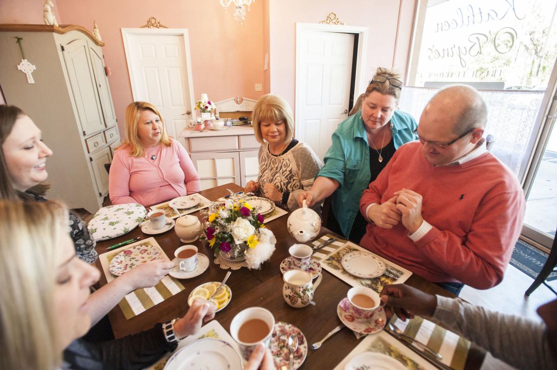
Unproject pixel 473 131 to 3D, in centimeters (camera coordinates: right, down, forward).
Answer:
(71, -19, 94)

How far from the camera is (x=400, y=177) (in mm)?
1237

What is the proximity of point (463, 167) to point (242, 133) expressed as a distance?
2.81 metres

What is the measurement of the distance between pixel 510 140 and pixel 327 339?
3167 mm

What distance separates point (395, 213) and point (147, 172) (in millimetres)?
1644

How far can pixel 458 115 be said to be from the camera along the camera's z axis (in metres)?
0.92

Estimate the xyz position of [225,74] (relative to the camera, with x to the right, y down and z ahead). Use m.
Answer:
(-0.88, -1.84, 4.32)

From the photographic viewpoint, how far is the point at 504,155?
9.12 feet

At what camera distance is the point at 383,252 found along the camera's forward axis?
1.22 m

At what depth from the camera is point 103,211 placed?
139 centimetres

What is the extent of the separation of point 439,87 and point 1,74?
5022 mm

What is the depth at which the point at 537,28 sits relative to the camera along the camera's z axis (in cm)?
252

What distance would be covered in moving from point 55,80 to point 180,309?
10.4 ft

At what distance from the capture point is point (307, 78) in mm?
3986

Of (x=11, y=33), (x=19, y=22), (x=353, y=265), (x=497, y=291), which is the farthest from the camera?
(x=19, y=22)

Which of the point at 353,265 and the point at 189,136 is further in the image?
the point at 189,136

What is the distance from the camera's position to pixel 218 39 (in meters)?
4.13

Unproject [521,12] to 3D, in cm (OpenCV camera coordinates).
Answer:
(246, -175, 262)

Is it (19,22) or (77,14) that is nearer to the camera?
(19,22)

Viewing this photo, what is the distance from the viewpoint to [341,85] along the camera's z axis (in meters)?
4.25

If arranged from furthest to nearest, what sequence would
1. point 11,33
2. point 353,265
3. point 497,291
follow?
1. point 11,33
2. point 497,291
3. point 353,265

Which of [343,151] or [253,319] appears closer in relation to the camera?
[253,319]

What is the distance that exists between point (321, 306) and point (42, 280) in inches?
27.9
